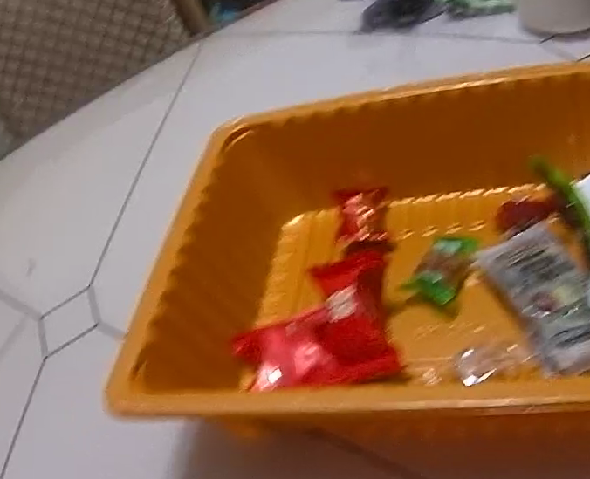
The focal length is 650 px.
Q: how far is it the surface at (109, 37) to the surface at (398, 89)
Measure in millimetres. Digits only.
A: 1025
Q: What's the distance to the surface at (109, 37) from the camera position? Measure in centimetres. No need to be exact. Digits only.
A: 125
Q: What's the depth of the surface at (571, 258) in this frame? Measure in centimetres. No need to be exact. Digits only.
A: 30
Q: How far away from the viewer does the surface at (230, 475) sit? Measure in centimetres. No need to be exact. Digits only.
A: 31
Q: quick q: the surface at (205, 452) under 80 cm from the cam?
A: Yes.
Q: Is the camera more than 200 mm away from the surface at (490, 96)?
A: Yes.
